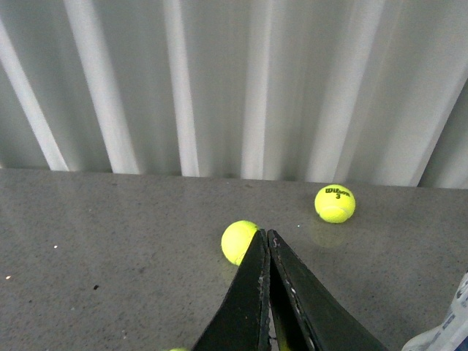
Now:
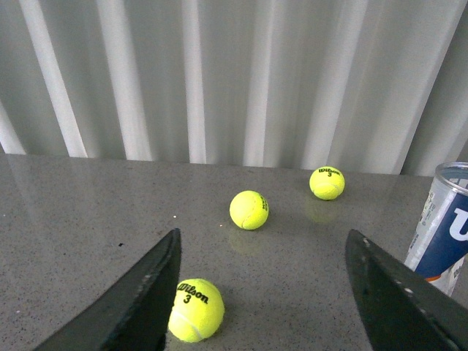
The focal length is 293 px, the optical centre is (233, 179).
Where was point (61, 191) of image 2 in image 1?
[35, 216]
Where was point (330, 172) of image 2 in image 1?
[339, 193]
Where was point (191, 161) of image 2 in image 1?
[183, 174]
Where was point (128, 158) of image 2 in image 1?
[113, 171]
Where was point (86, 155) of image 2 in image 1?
[67, 168]
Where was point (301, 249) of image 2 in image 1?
hidden
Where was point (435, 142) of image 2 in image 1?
[461, 152]
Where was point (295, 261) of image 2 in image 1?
hidden
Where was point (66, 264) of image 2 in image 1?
[30, 316]
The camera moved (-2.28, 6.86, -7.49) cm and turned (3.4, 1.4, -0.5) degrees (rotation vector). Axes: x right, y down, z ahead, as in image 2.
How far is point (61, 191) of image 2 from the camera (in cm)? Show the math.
Match in image 1: (35, 216)
Lens distortion: small
Corrected for the turn = (35, 216) rotated by (-3.4, -1.4, 0.5) degrees = (22, 233)
Shift in y = 233 - 191 = 42 px
Pixels from centre = 233 - 179 = 54 px
Depth = (focal length · move down - pixels from centre · move ahead) / shift = (293 · 6.86 - 54 · (-7.49)) / 42 = (2009.98 - (-404.46)) / 42 = 2414.44 / 42 = 57.5 cm
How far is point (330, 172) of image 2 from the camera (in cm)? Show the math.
Match in image 1: (339, 193)
Lens distortion: small
Corrected for the turn = (339, 193) rotated by (-3.4, -1.4, 0.5) degrees = (331, 211)
Shift in y = 211 - 172 = 39 px
Pixels from centre = 211 - 179 = 32 px
Depth = (focal length · move down - pixels from centre · move ahead) / shift = (293 · 6.86 - 32 · (-7.49)) / 39 = (2009.98 - (-239.68)) / 39 = 2249.66 / 39 = 57.7 cm
